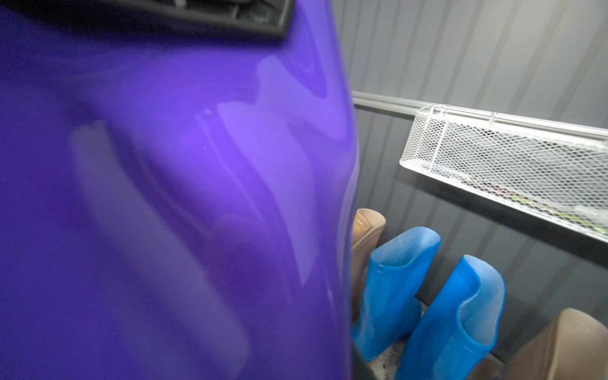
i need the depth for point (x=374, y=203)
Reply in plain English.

Maybe 66.9 cm.

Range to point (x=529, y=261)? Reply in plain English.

Its depth is about 42.3 cm.

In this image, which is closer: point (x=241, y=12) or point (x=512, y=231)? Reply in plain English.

That would be point (x=241, y=12).

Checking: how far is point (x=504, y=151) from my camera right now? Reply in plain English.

34.2 cm or so.

